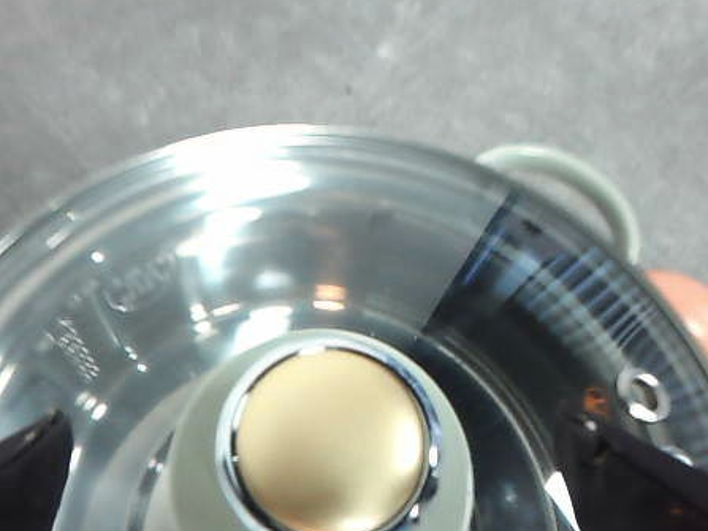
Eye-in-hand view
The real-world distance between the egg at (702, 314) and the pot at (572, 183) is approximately 13 centimetres.
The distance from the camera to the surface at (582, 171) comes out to 27 centimetres.
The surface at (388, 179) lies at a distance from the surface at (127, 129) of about 22 centimetres.
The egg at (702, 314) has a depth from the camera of 35 centimetres.
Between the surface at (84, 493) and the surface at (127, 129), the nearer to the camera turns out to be the surface at (84, 493).
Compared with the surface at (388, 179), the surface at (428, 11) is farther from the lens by 22 centimetres.
